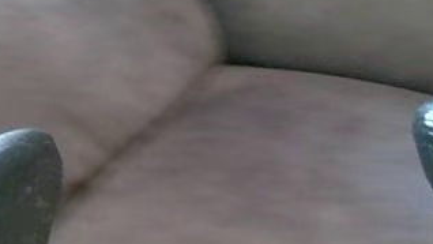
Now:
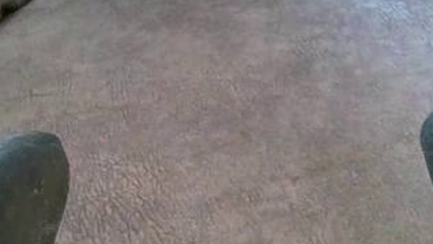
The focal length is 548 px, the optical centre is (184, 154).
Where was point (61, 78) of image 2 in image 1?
out of view
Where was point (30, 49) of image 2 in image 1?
[100, 238]
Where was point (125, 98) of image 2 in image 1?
out of view
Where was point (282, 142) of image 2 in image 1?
out of view
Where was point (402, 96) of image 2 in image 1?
out of view
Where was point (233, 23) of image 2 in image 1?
[308, 221]
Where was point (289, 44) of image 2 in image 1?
out of view
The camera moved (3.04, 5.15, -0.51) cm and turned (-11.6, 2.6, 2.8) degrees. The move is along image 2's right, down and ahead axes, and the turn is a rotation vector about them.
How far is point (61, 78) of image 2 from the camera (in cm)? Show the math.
Match in image 1: out of view, so can't triangulate
Depth by eye ≈ 31.9 cm
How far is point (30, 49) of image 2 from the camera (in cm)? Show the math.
Match in image 1: (100, 238)
Lens distortion: small
With the camera's turn undone = (100, 238) rotated by (11.6, -2.6, -2.8) degrees = (77, 131)
Shift in y = 131 - 49 = 82 px
Pixels from centre = 131 - 154 = -23 px
Depth = (focal length * move down - pixels from centre * move ahead) / shift = (548 * 5.15 - (-23) * (-0.51)) / 82 = (2822.2 - 11.73) / 82 = 2810.47 / 82 = 34.3 cm
